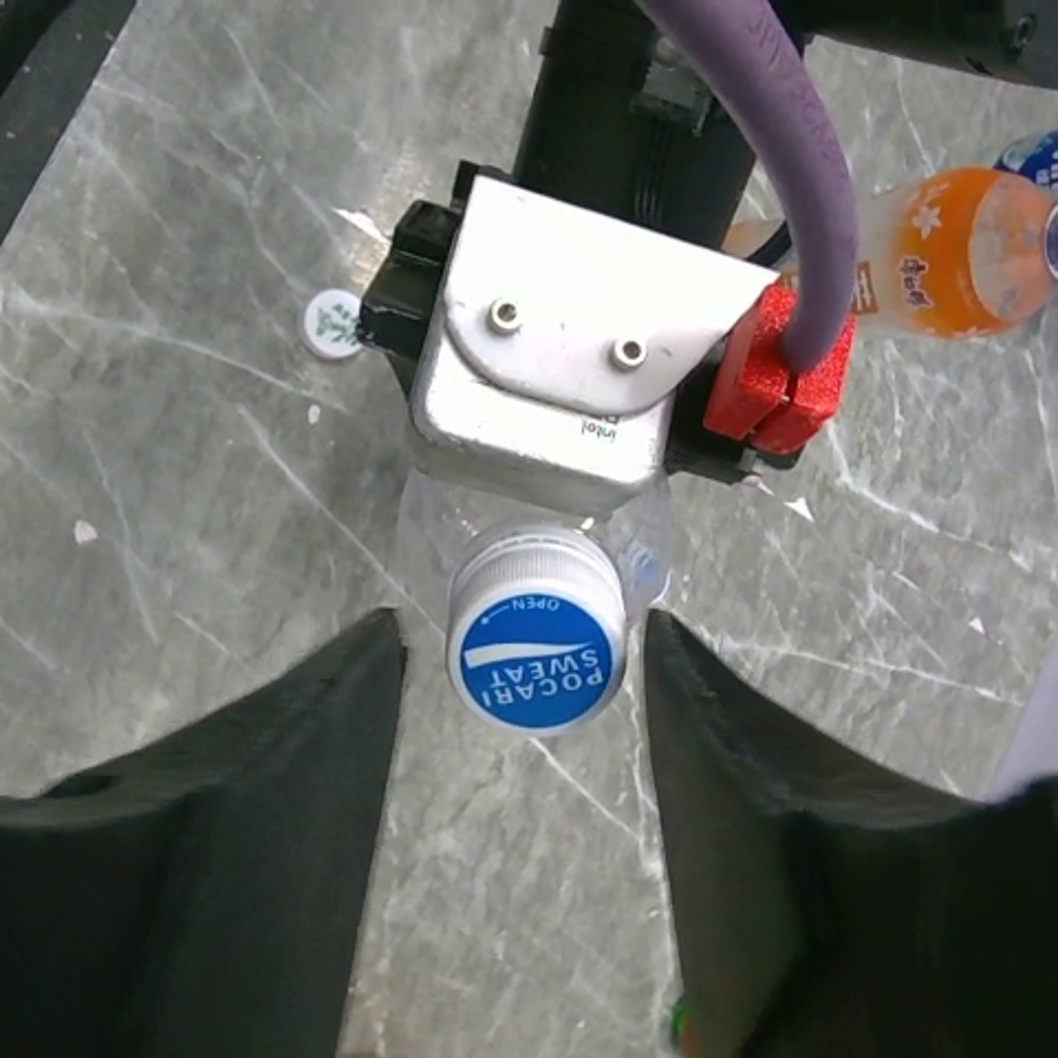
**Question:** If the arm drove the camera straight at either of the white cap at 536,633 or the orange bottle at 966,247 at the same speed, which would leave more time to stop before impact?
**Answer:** the orange bottle

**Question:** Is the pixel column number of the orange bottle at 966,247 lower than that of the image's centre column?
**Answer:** no

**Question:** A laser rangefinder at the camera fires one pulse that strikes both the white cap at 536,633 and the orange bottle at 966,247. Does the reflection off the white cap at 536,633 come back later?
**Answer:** no

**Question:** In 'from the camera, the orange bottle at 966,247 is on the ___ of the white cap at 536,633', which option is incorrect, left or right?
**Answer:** left

